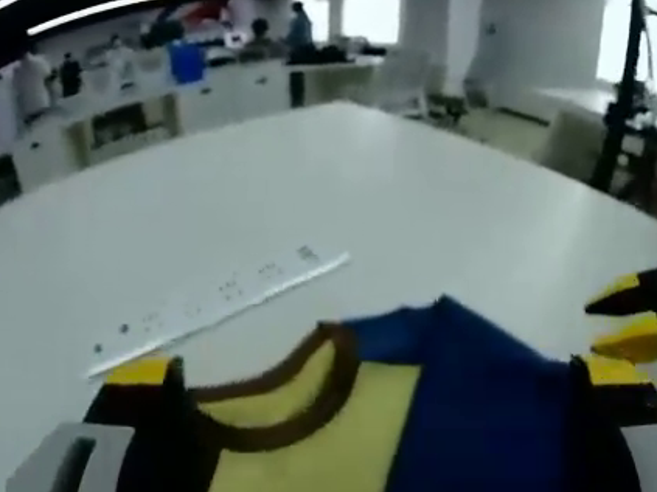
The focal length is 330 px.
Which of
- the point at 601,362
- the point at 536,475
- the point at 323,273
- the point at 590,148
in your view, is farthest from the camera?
the point at 590,148

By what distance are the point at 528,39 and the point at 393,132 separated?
4.193 meters

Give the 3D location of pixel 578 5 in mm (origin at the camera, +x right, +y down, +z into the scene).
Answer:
(2973, -2954, 2328)

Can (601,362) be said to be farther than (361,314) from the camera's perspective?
No

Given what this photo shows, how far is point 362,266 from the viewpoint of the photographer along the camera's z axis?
320 mm

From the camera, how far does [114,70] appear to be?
1.451 m

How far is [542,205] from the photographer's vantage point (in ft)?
1.316

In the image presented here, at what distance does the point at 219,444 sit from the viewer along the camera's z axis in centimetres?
17.4

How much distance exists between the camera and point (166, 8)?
412.9cm

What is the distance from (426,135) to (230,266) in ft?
1.712

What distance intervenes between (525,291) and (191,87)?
206.6cm

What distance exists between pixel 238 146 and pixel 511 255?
53.0cm

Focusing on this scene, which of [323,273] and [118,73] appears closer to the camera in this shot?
[323,273]

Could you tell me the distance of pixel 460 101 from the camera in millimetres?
2781

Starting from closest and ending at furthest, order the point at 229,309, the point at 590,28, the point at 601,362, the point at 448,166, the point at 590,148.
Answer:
the point at 601,362 → the point at 229,309 → the point at 448,166 → the point at 590,148 → the point at 590,28

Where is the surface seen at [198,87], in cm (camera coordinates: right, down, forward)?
(-84.1, -95.0, 176.7)

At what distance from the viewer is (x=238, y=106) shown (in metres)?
1.981

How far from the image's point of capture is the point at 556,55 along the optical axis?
2887 millimetres

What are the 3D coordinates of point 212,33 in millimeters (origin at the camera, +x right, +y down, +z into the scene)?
(-2172, -3600, 4627)

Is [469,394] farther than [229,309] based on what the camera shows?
No

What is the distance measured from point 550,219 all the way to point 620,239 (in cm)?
11.4

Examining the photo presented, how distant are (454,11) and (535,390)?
421.5 centimetres

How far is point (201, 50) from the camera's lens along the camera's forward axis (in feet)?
5.829
